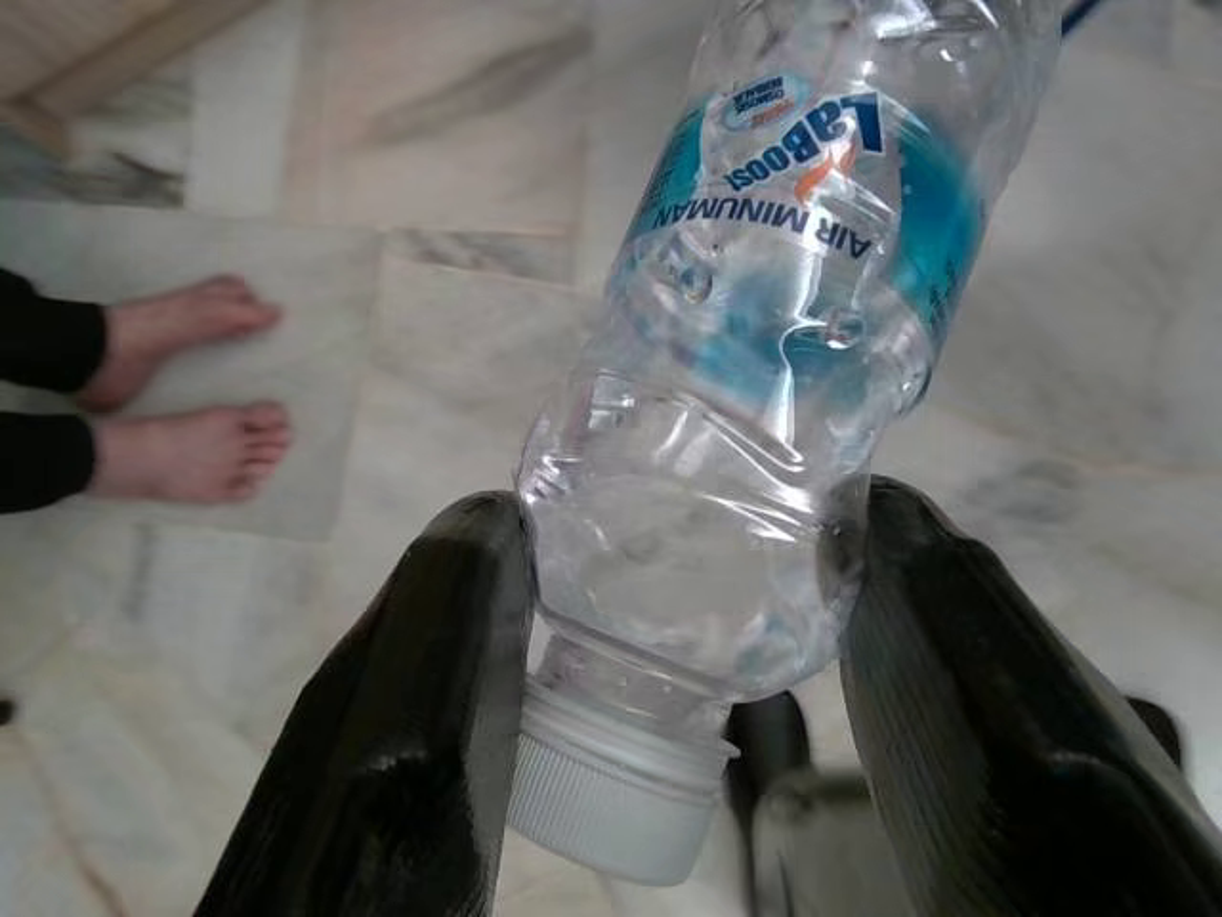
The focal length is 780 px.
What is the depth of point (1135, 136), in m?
0.777
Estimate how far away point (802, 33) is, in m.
0.103
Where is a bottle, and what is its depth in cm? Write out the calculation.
Location: (791, 268)
Edges: (587, 346), (872, 451)
Span in the image = sqrt((872 - 587)^2 + (451 - 346)^2) = 304 px
True span ≈ 4.0 cm
Distance from the camera = focal length * true span / span in the image = 780 * 4.0 / 304 = 10.3 cm
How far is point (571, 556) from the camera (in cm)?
9.7
